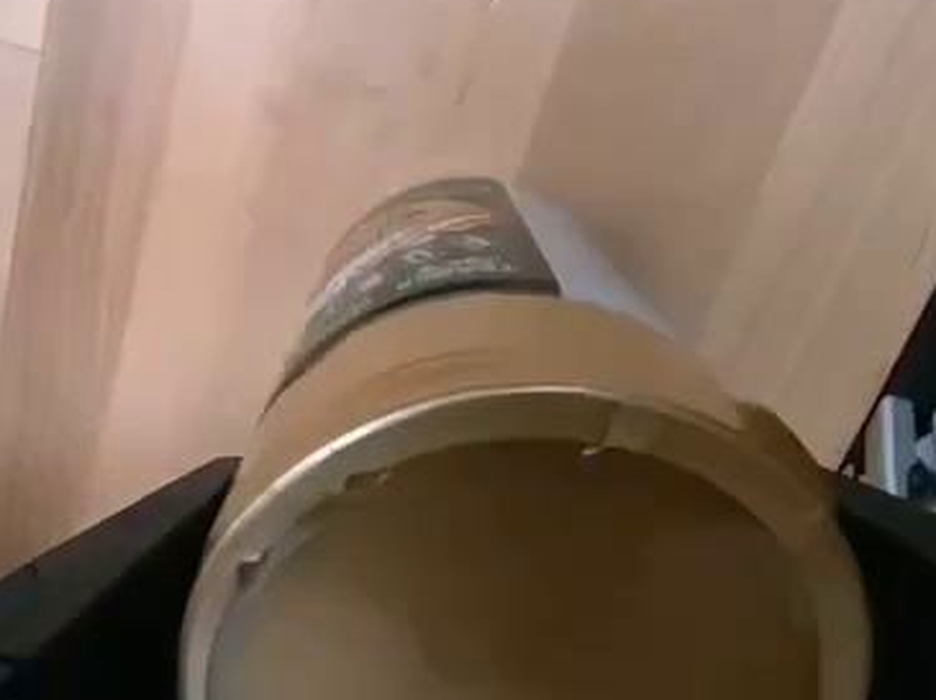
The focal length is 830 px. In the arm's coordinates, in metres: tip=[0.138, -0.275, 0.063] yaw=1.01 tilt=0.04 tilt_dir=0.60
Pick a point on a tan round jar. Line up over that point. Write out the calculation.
Tan round jar: pixel (524, 532)
Spot straight below the gripper: (490, 493)
Error right in the image ~ -0.002 m
Error up in the image ~ 0.019 m (as if seen from straight overhead; perspective puts the point's pixel below the landing spot)
Image right, in the arm's axes = (cos(yaw), sin(yaw)) = (cos(1.01), sin(1.01)) = (0.532, 0.847)
Image up, in the arm's axes = (-sin(yaw), cos(yaw)) = (-0.847, 0.532)
Move = error right * image right + error up * image up = -0.002 * (0.532, 0.847) + 0.019 * (-0.847, 0.532) = (-0.017, 0.008) m
Goal = tip + move = (0.138, -0.275) + (-0.017, 0.008) = (0.121, -0.267) m
Length of the move = sqrt((-0.017)**2 + 0.008**2) = 0.019 m
Lined up before the move (within 0.02 m)? 0.019 < 0.02, so yes
